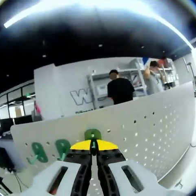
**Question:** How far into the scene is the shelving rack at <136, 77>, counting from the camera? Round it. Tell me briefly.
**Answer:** Around 10 feet.

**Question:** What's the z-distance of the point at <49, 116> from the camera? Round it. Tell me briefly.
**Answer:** 7 feet, roughly.

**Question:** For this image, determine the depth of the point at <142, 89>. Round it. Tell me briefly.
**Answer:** Estimated at 8 feet.

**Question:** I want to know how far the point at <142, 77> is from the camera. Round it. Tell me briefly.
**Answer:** Approximately 8 feet.

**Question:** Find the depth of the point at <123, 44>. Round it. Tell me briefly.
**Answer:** The depth is 7 feet.

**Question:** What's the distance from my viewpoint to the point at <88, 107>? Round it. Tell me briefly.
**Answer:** Roughly 8 feet from the viewpoint.

